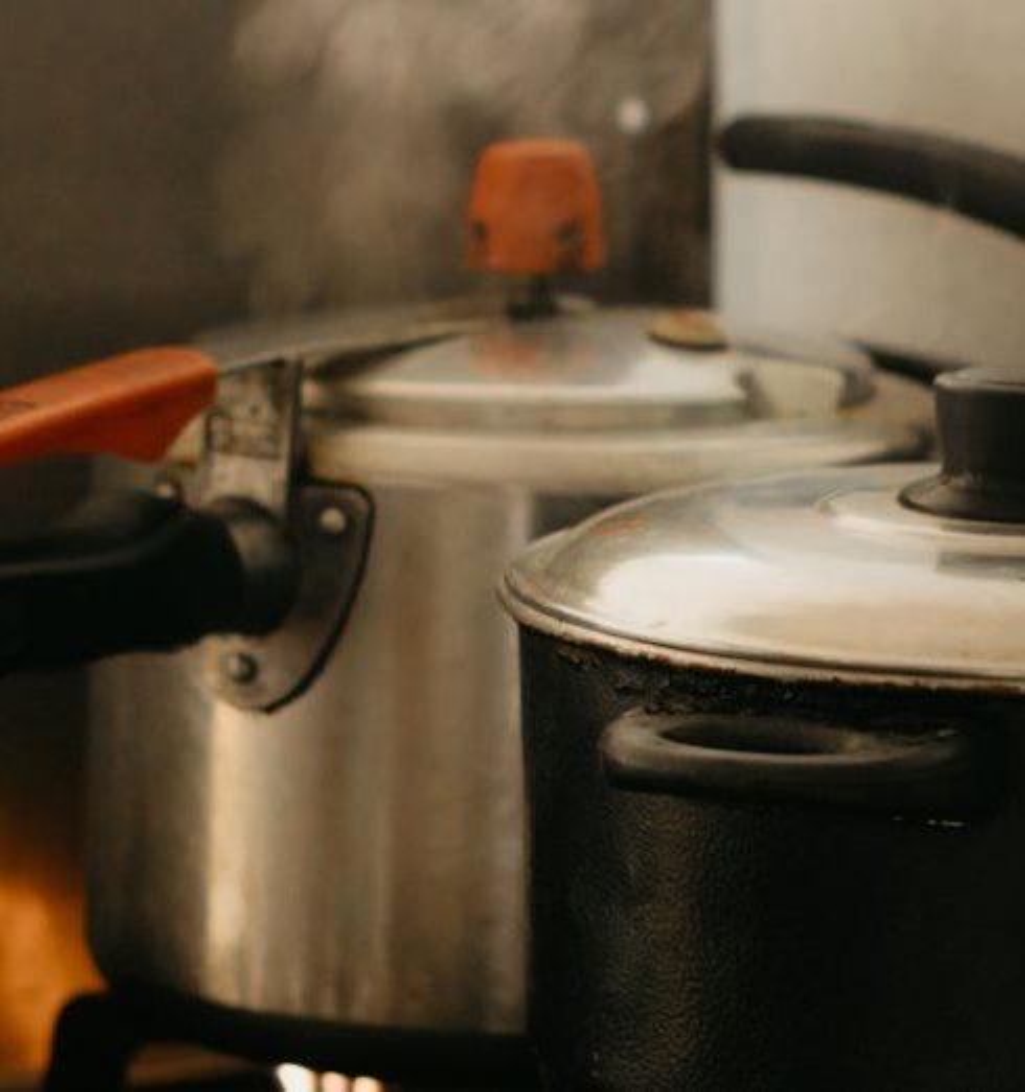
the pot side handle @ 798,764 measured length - 79 mm
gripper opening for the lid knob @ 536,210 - 38 mm
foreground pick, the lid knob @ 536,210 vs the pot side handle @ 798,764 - the pot side handle
